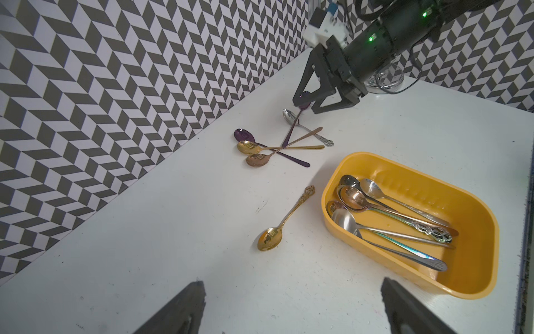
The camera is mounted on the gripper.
does the gripper need to shift left to line up with the gold spoon at (269, 239) -> yes
Tell me the sideways offset of the dark purple spoon at (242, 135) relative to the end effector. [inches] -> left: 3.7 inches
How far forward must the end effector still travel before its fingertips draw even with the dark purple spoon at (242, 135) (inches)? -> 16.3 inches
